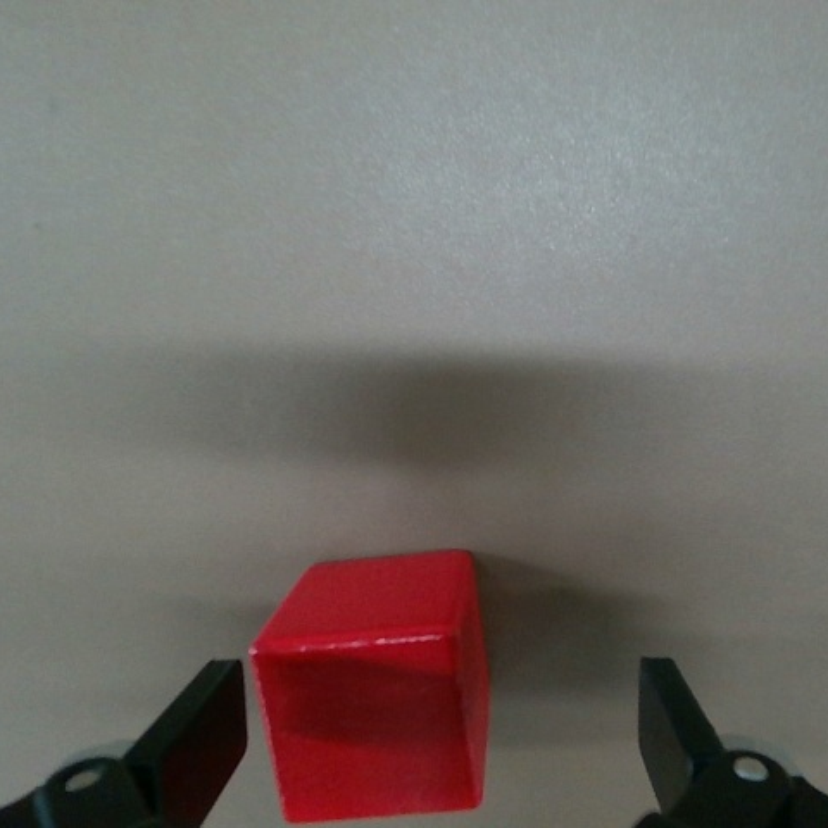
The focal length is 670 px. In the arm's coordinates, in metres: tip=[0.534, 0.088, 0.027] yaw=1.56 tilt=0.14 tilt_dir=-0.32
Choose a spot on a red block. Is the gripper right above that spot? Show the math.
Red block: pixel (378, 699)
Going straight down, the gripper lands at: (442, 674)
Error right in the image ≈ -0.013 m
Error up in the image ≈ 0.005 m (measured in the arm's xy plane; from this camera angle, the point appears below the landing spot)
Image right, in the arm's axes = (cos(yaw), sin(yaw)) = (cos(1.56), sin(1.56)) = (0.011, 1.000)
Image up, in the arm's axes = (-sin(yaw), cos(yaw)) = (-1.000, 0.011)
Move = error right * image right + error up * image up = -0.013 * (0.011, 1.000) + 0.005 * (-1.000, 0.011) = (-0.005, -0.013) m
Goal = tip + move = (0.534, 0.088) + (-0.005, -0.013) = (0.529, 0.075) m
Length of the move = sqrt((-0.005)^2 + (-0.013)^2) = 0.014 m
Lined up (within 0.02 m)? 0.014 < 0.02, so yes
